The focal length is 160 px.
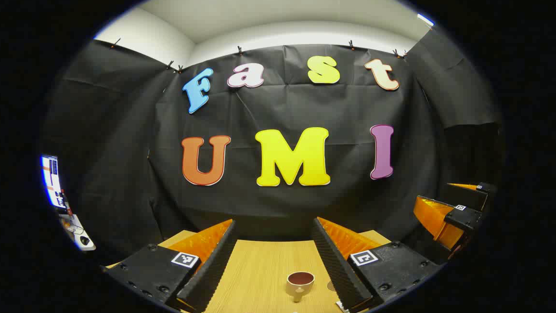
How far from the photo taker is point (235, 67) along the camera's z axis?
81.0cm

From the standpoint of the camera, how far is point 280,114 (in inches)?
28.71

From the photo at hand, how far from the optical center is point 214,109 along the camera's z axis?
2.567ft

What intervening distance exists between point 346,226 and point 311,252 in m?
0.251

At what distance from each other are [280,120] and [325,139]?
0.241 meters

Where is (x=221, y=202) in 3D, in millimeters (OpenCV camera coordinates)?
(-280, 259, 699)

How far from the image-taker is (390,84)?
0.652 meters

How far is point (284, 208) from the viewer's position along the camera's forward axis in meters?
0.695

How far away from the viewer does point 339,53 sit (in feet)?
2.418

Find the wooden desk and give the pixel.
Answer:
[259,275]

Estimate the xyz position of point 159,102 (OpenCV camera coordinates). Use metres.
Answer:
(-0.799, -0.418, 0.751)

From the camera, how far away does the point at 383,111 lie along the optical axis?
0.662 m

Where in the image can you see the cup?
[301, 282]

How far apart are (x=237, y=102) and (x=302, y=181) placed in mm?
573

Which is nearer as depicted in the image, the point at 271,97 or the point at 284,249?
the point at 284,249

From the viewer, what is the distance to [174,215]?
2.183 ft

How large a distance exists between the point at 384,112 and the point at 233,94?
85.1 cm
